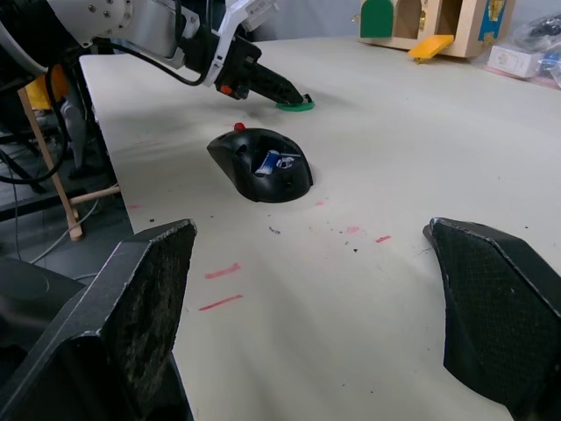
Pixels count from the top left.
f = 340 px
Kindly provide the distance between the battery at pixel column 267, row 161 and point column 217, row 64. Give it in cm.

15.2 cm

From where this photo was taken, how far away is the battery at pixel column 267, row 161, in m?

0.258 m

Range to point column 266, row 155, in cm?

26.4 cm

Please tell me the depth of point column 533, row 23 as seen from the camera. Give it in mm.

584 mm

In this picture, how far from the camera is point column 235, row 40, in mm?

348 mm

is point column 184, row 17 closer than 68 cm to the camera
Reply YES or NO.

YES

